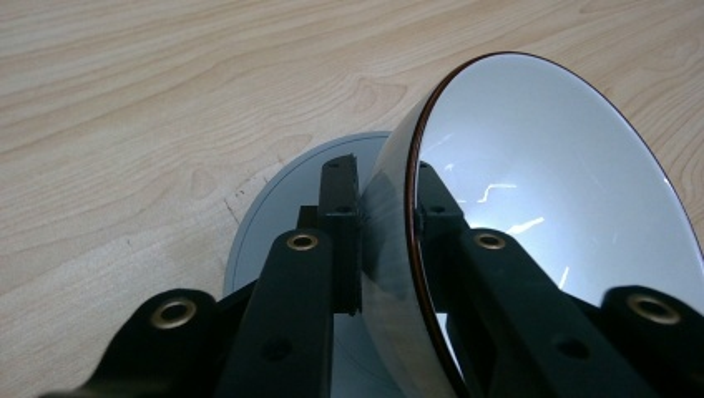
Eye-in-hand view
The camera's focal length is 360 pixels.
For this image, determine the depth of point (671, 257). Use centimeters. Answer: 15.2 centimeters
Looking at this photo, would you say point (505, 184) is nearer to the camera than point (133, 307)? Answer: Nope
Camera distance of point (239, 266)? Use centimeters. Answer: 15.3 centimeters
What depth does the camera see point (447, 136) at? Use centimeters. Answer: 16.3 centimeters
How far away does point (30, 43) sit from the point where this was shot? Use centimeters. Answer: 18.2 centimeters
From point (239, 266), how far is point (447, 136)? Use centimeters. Answer: 10.8 centimeters
If I'm looking through this camera, how far away is point (457, 226)? Use centimeters. Answer: 8.3 centimeters
